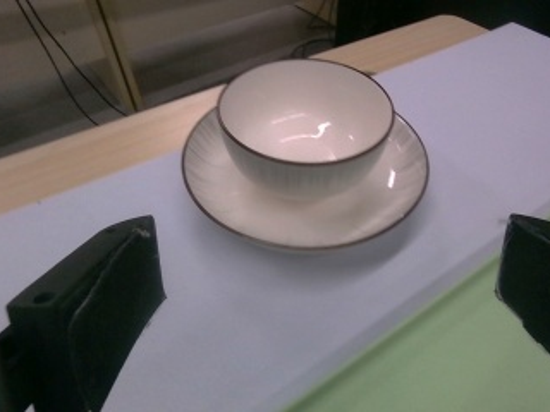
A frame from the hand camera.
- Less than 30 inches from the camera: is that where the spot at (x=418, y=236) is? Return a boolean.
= true
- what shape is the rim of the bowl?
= round, like a circle
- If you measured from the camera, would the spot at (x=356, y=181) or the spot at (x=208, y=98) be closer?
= spot at (x=356, y=181)
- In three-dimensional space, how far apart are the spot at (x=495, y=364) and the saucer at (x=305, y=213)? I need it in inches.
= 5.8
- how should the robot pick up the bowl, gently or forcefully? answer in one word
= gently
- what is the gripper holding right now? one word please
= nothing
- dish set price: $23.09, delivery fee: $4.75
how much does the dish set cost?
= the dish set costs $23.09.
